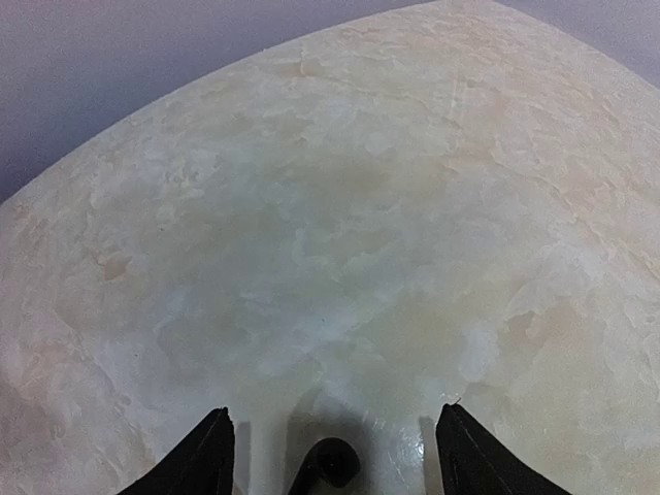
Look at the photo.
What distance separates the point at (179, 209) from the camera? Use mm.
191 millimetres
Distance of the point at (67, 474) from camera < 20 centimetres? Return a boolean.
true
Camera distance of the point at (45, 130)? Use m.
0.268 metres
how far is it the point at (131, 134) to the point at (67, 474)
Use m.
0.251 metres
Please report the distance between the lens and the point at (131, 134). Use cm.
25.2 centimetres
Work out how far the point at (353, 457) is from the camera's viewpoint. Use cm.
10.7 centimetres
